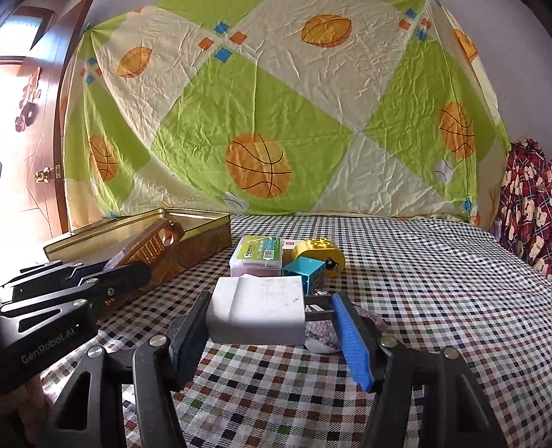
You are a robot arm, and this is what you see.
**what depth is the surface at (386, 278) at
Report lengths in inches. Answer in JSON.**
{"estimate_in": 10.0}

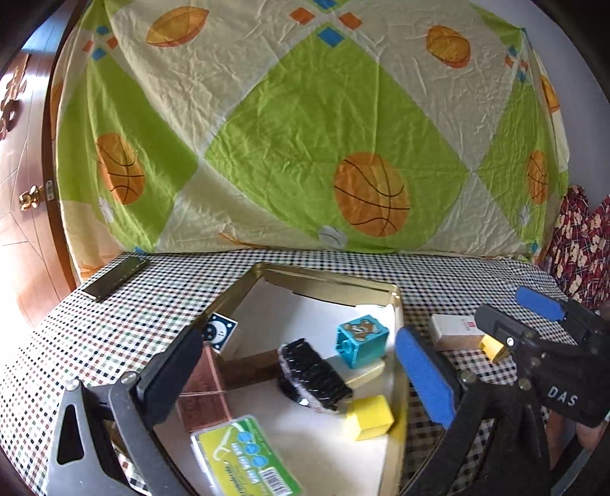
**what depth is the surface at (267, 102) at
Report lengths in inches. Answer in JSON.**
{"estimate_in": 12.6}

